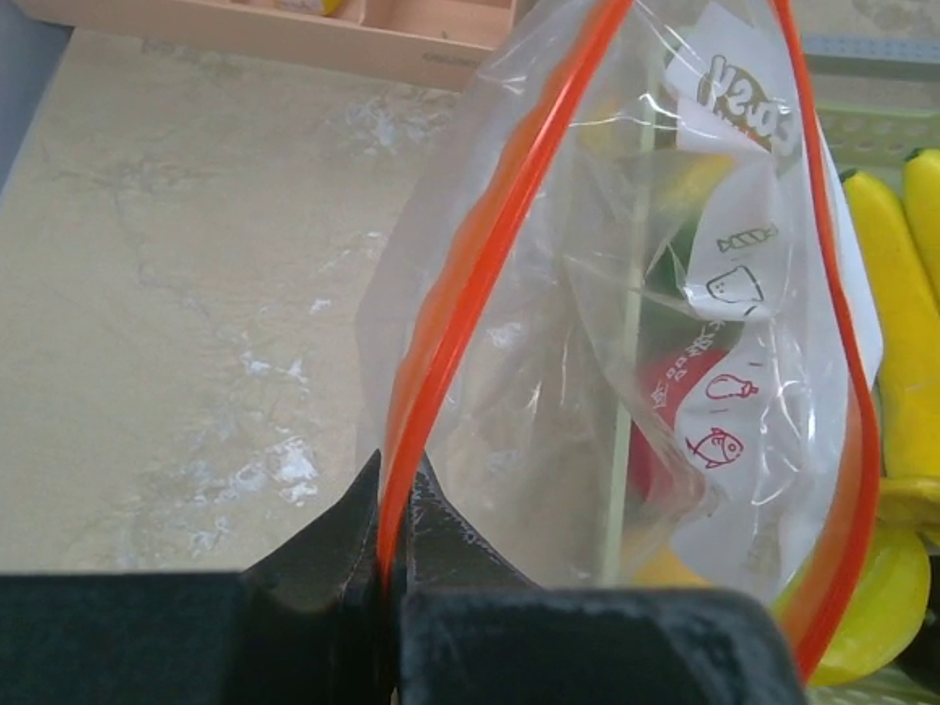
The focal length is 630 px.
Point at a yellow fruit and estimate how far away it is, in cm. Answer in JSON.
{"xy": [885, 611], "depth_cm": 25.9}
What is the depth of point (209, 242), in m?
0.370
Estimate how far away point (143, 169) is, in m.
0.384
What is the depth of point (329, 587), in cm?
7.0
